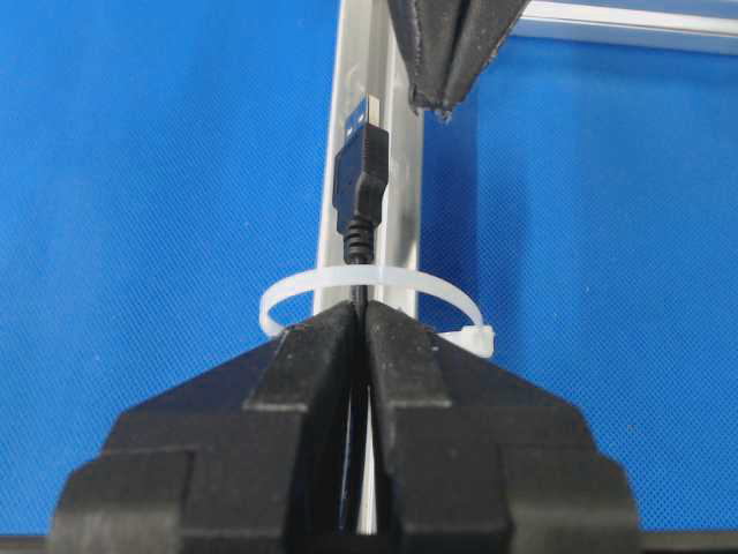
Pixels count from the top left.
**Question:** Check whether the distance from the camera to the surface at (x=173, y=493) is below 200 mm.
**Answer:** Yes.

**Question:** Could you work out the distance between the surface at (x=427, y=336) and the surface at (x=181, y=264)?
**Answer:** About 137 mm.

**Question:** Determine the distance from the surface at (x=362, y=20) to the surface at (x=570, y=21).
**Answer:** About 82 mm.

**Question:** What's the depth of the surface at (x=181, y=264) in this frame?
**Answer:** About 245 mm.

